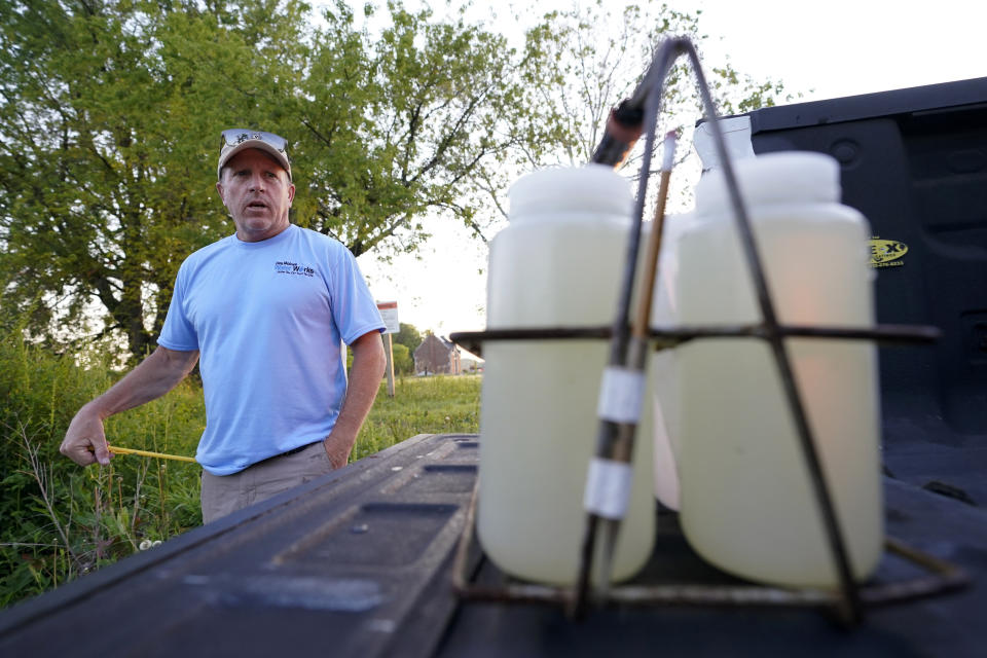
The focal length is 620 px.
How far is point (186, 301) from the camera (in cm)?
159.7
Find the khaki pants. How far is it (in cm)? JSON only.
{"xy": [261, 481], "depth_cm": 145.5}
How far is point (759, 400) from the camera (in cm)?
54.8
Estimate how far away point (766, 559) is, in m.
0.551
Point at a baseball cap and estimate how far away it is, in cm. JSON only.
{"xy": [253, 141], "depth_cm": 160.6}
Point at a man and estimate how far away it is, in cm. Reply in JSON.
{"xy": [258, 342], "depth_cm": 146.6}
